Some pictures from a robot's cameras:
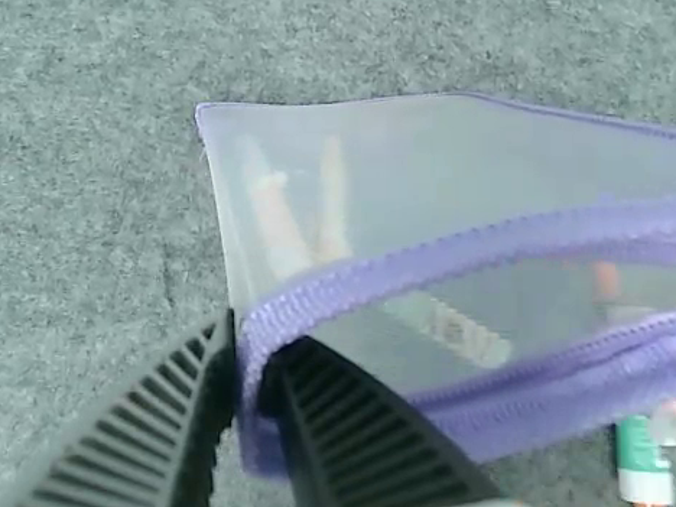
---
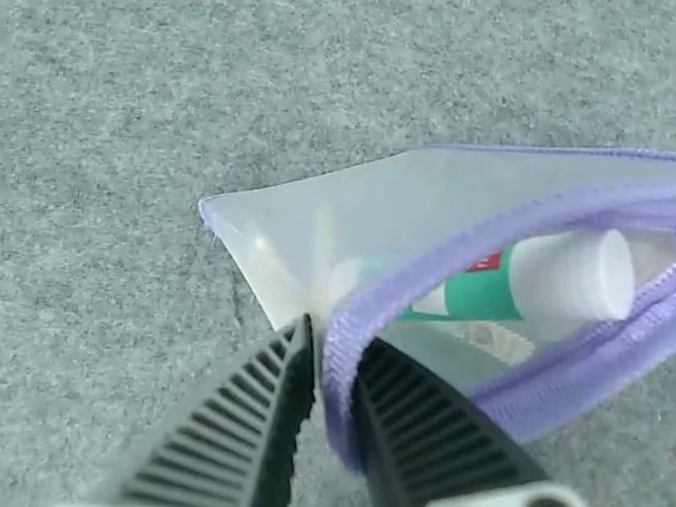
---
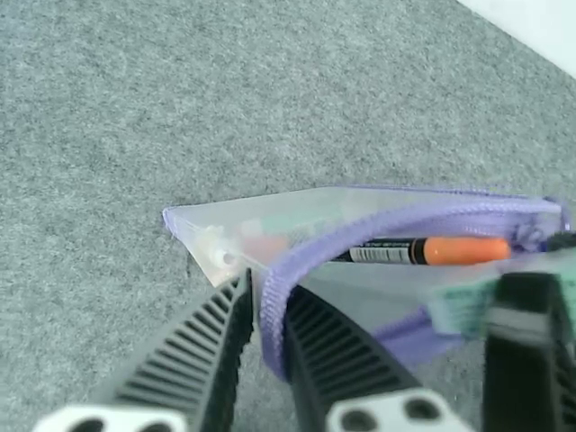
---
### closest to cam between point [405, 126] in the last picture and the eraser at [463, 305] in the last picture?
the eraser at [463, 305] in the last picture

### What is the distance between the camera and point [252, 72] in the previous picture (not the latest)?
about 12.4 inches

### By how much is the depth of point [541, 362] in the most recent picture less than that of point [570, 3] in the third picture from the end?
9.7 inches

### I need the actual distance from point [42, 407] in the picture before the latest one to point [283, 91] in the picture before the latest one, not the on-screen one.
about 7.8 inches

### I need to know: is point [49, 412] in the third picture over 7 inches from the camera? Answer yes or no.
yes

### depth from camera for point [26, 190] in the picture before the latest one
about 11.5 inches

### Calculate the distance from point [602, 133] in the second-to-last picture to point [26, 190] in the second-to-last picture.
about 12.5 inches

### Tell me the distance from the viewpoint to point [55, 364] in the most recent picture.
about 10.2 inches

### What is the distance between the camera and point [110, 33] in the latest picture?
about 12.3 inches

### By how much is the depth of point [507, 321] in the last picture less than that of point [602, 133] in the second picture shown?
9.0 inches

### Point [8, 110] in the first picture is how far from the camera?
about 10.9 inches

